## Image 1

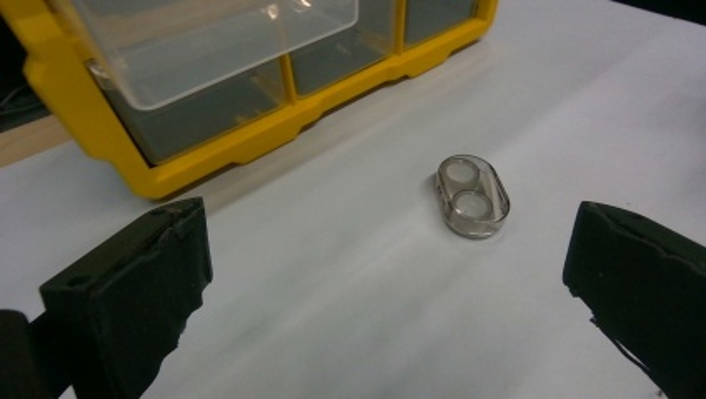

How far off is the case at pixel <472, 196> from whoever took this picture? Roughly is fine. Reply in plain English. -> 9 inches or so.
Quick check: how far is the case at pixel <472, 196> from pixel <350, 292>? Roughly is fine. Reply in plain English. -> Best guess: 4 inches.
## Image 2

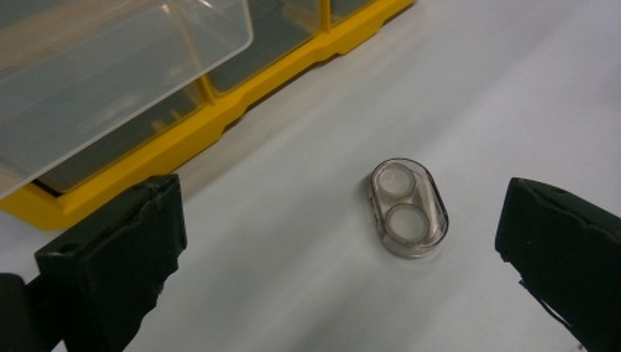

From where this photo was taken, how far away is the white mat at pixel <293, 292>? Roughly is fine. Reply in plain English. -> 7 inches from the camera.
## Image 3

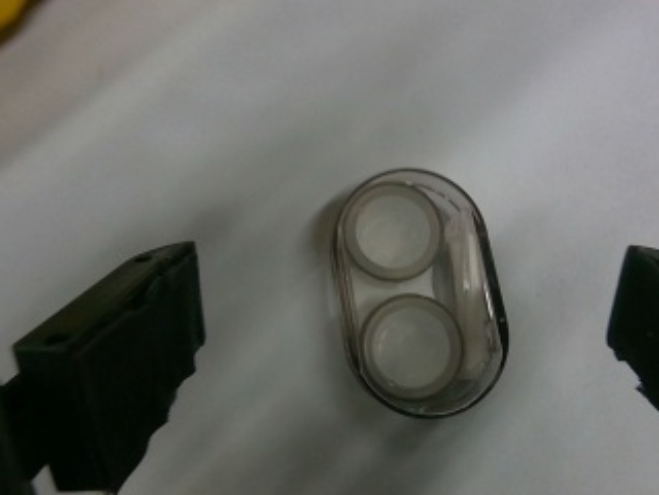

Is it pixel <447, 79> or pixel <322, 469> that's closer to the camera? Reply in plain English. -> Pixel <322, 469> is in front.
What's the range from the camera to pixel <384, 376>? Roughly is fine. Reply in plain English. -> Somewhere near 4 inches.
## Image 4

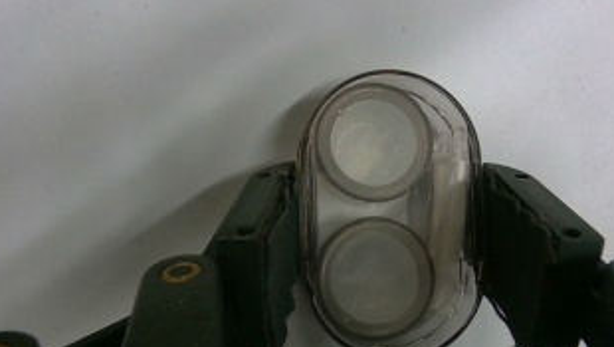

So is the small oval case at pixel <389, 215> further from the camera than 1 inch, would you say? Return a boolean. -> true
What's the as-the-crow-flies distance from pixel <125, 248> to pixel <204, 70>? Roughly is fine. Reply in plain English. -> It comes to 2 inches.
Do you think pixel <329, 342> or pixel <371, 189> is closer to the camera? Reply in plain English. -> Closer: pixel <371, 189>
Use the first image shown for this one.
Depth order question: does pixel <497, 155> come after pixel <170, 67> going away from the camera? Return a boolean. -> true
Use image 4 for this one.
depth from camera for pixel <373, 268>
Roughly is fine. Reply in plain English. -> Its depth is about 3 inches.
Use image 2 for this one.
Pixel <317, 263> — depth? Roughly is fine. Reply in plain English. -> 8 inches or so.
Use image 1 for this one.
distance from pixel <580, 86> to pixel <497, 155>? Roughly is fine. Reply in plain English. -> Roughly 6 inches in a straight line.
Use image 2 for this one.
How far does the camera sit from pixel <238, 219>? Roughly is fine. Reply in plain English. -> Depth: 8 inches.
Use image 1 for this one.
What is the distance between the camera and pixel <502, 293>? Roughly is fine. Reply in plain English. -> 8 inches or so.
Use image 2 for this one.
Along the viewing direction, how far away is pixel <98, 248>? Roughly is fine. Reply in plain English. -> Roughly 2 inches.
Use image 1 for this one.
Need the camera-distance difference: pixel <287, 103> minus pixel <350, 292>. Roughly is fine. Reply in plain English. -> by 3 inches
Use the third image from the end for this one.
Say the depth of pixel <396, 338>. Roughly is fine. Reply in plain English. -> Around 7 inches.
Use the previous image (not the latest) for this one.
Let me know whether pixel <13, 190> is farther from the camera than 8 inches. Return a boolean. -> false
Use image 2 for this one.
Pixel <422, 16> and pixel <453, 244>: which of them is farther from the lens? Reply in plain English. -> Pixel <422, 16> is further away.
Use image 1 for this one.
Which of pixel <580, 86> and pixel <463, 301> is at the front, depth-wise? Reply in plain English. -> The closer one is pixel <463, 301>.
